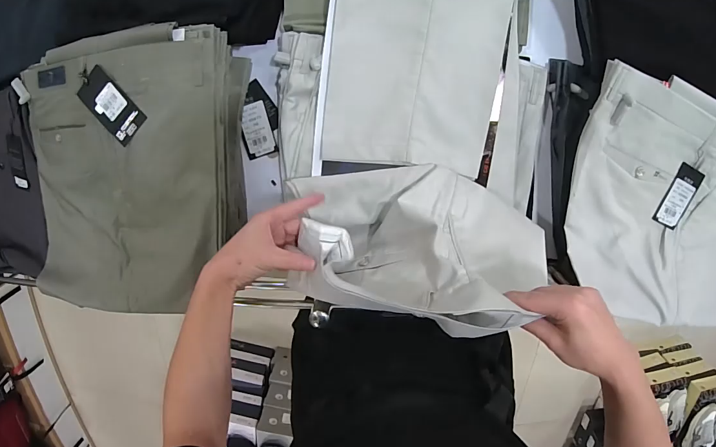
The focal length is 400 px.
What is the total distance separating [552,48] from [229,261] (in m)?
0.53

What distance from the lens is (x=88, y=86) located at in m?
0.37

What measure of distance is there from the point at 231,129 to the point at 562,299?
1.393ft

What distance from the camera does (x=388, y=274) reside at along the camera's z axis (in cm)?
43.4

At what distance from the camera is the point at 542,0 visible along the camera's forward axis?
18.76 inches

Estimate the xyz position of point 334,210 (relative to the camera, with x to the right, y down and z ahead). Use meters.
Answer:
(-0.030, -0.017, 0.516)

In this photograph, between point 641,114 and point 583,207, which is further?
point 583,207

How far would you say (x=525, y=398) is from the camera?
1478mm

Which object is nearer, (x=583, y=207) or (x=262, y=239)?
(x=262, y=239)

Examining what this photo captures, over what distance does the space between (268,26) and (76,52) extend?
0.26m

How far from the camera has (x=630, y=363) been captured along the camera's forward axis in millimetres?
285

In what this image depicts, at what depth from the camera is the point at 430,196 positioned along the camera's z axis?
482 millimetres

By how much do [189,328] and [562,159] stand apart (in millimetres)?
542

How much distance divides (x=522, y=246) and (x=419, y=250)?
144 mm

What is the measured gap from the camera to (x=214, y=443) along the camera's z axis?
1.123 ft

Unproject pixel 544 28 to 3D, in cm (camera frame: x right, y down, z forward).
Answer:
(26.8, -30.0, 49.2)

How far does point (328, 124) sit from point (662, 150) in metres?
0.46

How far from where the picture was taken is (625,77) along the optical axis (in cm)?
37.4

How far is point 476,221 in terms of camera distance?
0.48 meters

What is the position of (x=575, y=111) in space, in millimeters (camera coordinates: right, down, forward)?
(316, -175, 508)
